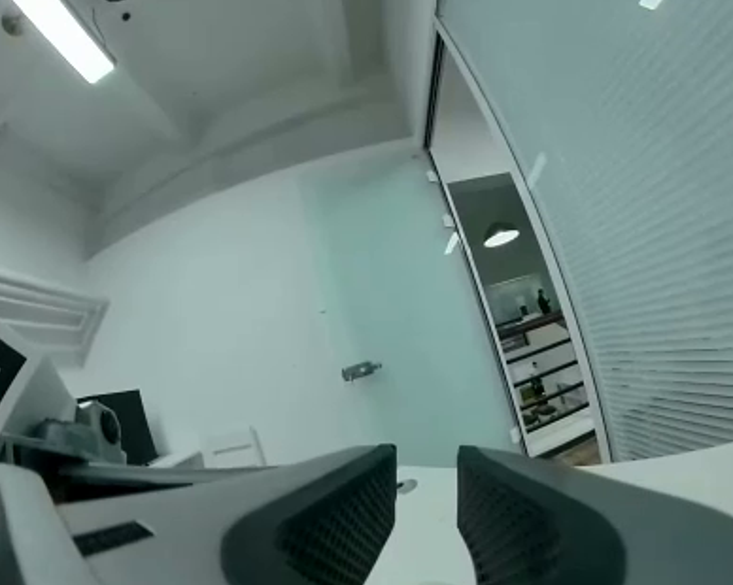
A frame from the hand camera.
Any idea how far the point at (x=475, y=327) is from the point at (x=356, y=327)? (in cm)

Straight line: 65.1 cm.

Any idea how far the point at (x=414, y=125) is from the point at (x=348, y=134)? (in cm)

Straight line: 47.8 cm.

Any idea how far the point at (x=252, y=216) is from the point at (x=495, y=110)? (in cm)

Straight line: 152.3 cm.

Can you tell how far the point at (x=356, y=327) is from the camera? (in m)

That's 1.554 m.

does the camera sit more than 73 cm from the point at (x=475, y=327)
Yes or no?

Yes.

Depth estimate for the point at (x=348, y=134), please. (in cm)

Maybe 189.9 cm.

